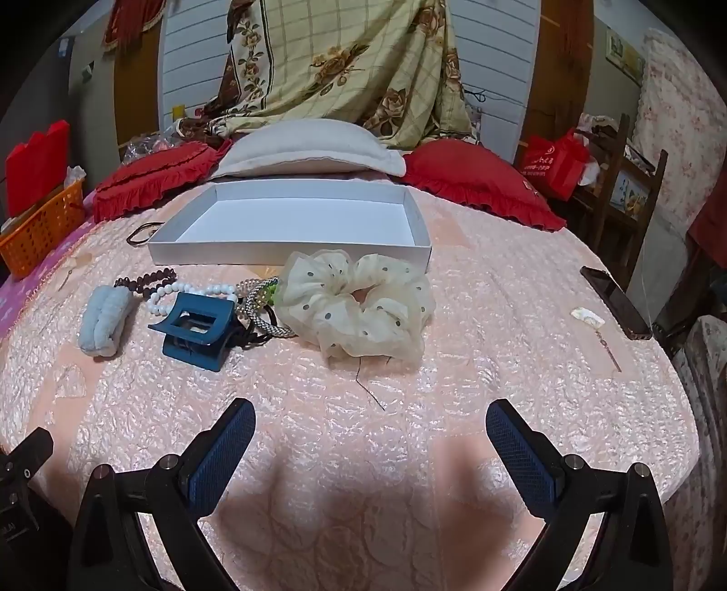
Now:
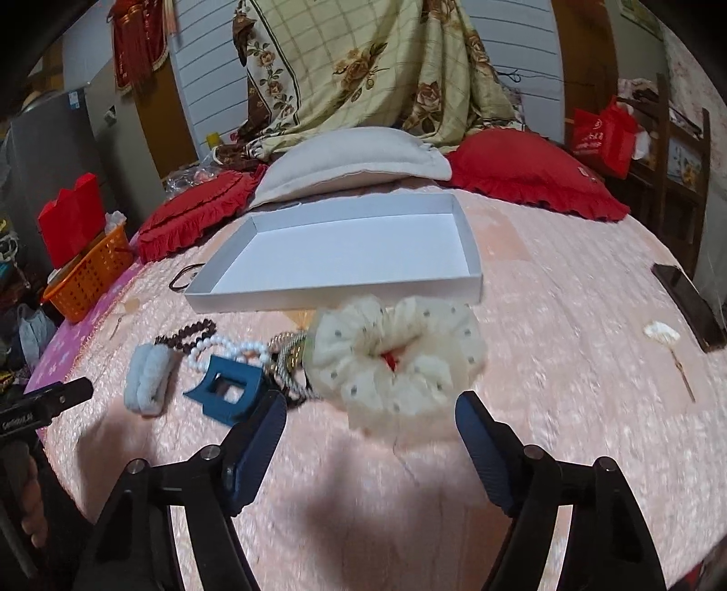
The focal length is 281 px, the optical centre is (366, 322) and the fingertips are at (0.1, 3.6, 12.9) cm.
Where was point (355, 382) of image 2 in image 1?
[328, 310]
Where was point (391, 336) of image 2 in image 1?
[355, 282]
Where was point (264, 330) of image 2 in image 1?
[227, 279]
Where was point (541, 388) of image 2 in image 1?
[482, 339]
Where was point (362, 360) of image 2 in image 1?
[331, 297]
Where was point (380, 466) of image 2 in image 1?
[346, 393]
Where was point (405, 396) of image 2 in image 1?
[372, 325]
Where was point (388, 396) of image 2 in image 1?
[358, 322]
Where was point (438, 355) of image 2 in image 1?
[396, 299]
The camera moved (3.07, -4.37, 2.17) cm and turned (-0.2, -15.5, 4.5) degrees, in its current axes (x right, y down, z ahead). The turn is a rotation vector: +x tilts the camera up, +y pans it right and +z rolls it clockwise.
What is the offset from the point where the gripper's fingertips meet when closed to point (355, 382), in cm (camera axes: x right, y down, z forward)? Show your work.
Match in image 1: (328, 310)
Lens distortion: small
Corrected for the turn = (328, 310) rotated by (0.2, 15.5, -4.5) degrees = (404, 309)
Parallax in y = 309 − 382 = -73 px
Pixels from centre = 309 − 322 = -13 px
Depth = (focal length × move down − pixels from centre × move ahead) / parallax = (281 × (-4.37) − (-13) × 2.17) / (-73) = (-1227.97 − (-28.21)) / (-73) = -1199.76 / (-73) = 16.4 cm
Right of the camera = (x − centre x) × depth / focal length = (355 − 366) × 16.4 / 281 = -0.6 cm
Down from the camera = (y − centre y) × depth / focal length = (382 − 322) × 16.4 / 281 = 3.5 cm
Offset = (right, down, depth) − fingertips = (-0.6, 3.5, 16.4) − (0.1, 3.6, 12.9) = (-0.7, -0.1, 3.5) cm
If I closed now, would that point be between the fingertips? no
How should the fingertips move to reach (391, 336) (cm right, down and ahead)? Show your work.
Match in image 1: (355, 282)
Lens distortion: small
Corrected for the turn = (355, 282) rotated by (0.2, 15.5, -4.5) degrees = (429, 278)
Parallax in y = 278 − 336 = -58 px
Pixels from centre = 278 − 322 = -44 px
Depth = (focal length × move down − pixels from centre × move ahead) / parallax = (281 × (-4.37) − (-44) × 2.17) / (-58) = (-1227.97 − (-95.48)) / (-58) = -1132.49 / (-58) = 19.5 cm
Right of the camera = (x − centre x) × depth / focal length = (391 − 366) × 19.5 / 281 = 1.7 cm
Down from the camera = (y − centre y) × depth / focal length = (336 − 322) × 19.5 / 281 = 1.0 cm
Offset = (right, down, depth) − fingertips = (1.7, 1.0, 19.5) − (0.1, 3.6, 12.9) = (1.6, -2.6, 6.6) cm
If I closed now, would that point be between the fingertips? no
